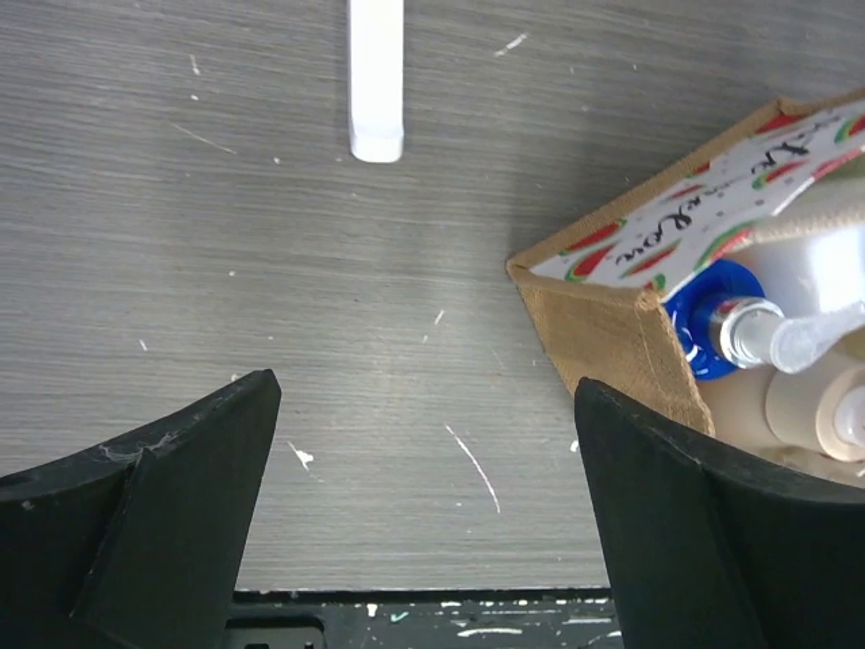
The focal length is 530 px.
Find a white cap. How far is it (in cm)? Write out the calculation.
Pixel: (373, 19)
Edges: (350, 81), (402, 81)
Span in the image = 402 − 350 = 52 px
True span ≈ 2.9 cm
Distance = focal length × true span / span in the image = 530 × 2.9 / 52 = 29.6 cm
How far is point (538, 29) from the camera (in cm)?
32.4
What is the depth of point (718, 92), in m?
0.349
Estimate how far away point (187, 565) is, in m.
0.094
